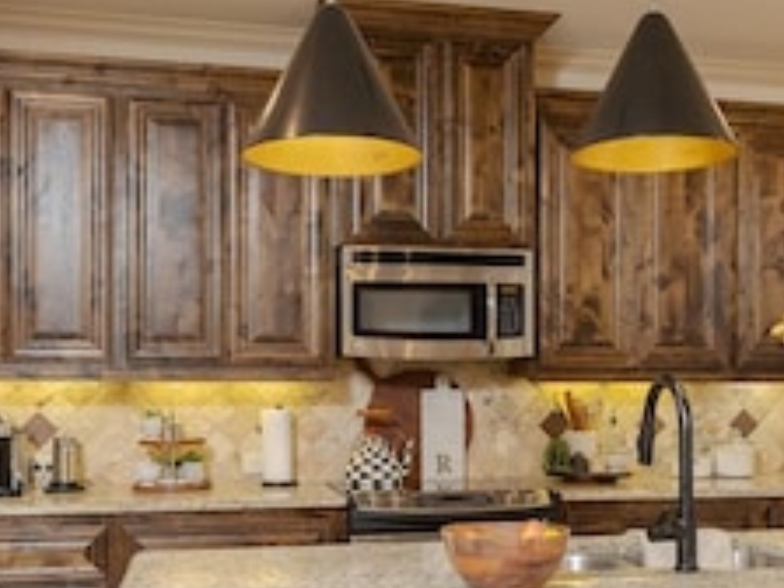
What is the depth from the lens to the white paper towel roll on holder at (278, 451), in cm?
452.0
